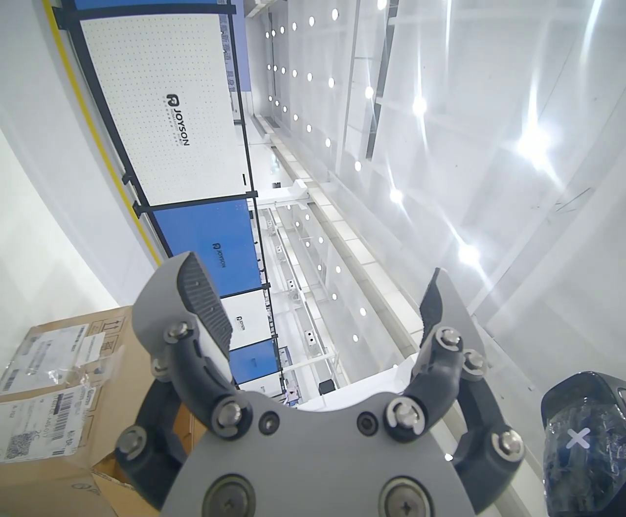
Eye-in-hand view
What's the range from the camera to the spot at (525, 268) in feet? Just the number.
12.4
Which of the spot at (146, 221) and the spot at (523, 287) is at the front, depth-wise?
spot at (146, 221)
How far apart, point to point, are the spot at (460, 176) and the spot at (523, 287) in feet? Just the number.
7.5
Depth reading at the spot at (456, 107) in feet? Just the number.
13.2
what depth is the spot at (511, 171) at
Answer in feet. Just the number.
11.7
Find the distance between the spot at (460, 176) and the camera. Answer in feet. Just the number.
14.3
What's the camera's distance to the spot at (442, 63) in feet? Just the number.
12.9
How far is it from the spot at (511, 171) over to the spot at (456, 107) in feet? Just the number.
4.9
